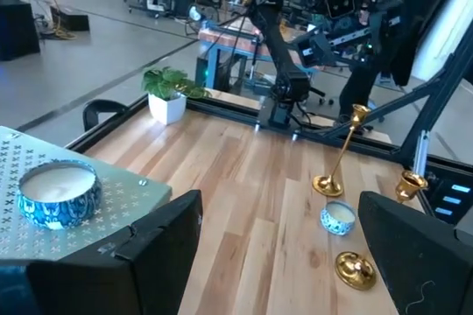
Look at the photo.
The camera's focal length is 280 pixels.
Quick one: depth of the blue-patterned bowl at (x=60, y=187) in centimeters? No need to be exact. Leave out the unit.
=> 24
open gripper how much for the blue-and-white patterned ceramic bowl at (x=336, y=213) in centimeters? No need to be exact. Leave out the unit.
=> 6
